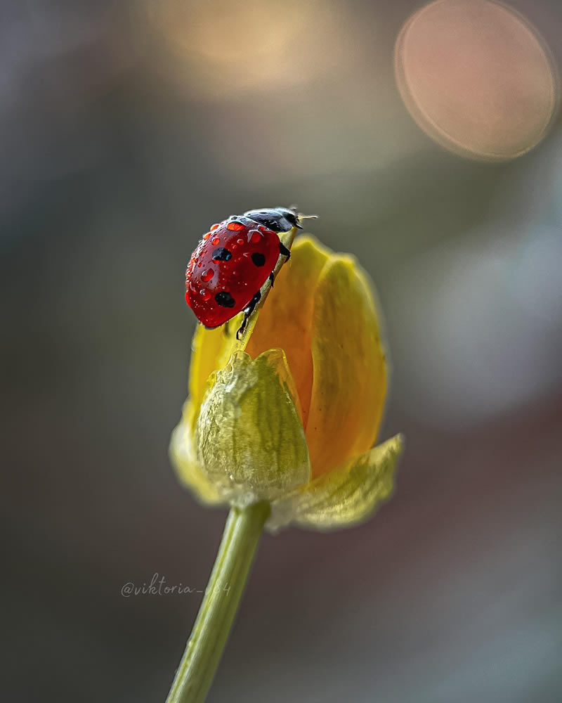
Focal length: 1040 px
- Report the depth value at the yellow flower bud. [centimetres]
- 4.8 cm.
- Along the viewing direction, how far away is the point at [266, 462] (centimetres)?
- About 4.8 cm from the camera.
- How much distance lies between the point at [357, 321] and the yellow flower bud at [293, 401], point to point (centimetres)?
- Looks like 0.5 cm.
